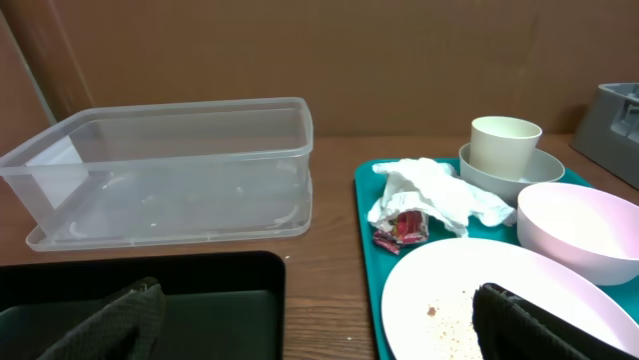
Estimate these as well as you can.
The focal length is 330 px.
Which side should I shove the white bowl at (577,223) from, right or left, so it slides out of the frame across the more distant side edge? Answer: right
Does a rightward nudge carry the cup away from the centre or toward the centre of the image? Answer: away from the centre
